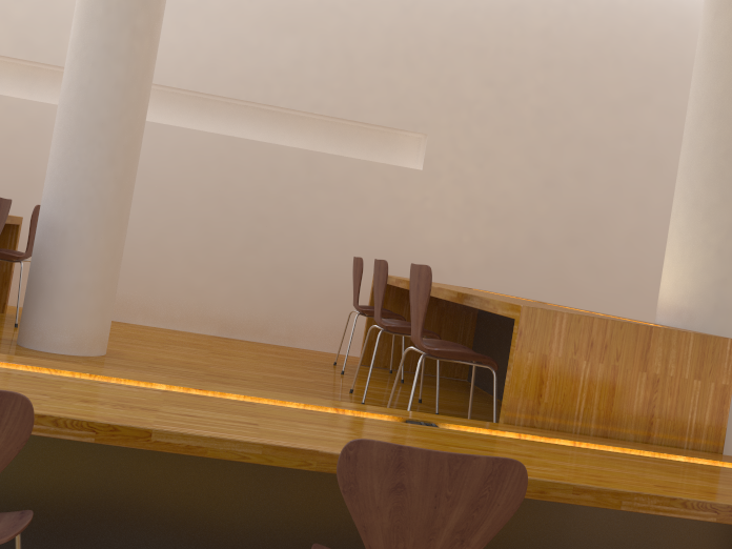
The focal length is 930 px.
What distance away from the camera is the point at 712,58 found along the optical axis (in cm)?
364

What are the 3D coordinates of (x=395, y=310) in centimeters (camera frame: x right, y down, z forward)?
(20, 24, 611)

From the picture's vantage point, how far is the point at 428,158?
21.8 ft

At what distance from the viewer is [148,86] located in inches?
183

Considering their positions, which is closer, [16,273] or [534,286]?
[16,273]

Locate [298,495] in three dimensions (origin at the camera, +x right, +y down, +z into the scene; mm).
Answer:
(-205, 667, 2848)

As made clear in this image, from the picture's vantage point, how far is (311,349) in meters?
6.57

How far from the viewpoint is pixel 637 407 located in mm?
3050

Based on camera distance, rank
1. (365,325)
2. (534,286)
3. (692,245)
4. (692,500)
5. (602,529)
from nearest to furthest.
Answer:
1. (692,500)
2. (602,529)
3. (692,245)
4. (365,325)
5. (534,286)

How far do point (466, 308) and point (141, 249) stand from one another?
2.24 metres

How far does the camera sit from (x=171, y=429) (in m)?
2.08

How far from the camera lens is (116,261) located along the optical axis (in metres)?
4.63

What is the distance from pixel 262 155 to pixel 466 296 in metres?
3.14

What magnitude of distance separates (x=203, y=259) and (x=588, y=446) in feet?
13.3

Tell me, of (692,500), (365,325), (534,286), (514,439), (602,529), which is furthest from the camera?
(534,286)

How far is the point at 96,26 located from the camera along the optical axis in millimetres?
4460

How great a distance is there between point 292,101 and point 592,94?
220cm

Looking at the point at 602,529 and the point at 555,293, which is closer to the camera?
the point at 602,529

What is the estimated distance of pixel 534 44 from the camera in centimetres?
671

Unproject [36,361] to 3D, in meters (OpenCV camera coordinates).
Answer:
(-0.95, 0.25, 2.71)

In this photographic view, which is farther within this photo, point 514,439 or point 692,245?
point 692,245

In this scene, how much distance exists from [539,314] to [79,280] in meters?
2.44

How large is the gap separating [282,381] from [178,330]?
6.07 ft
